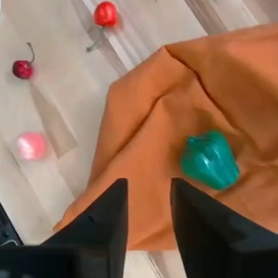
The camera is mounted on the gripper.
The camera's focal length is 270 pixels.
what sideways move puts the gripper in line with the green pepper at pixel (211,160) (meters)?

0.063 right

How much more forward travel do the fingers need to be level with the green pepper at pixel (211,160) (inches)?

4.8

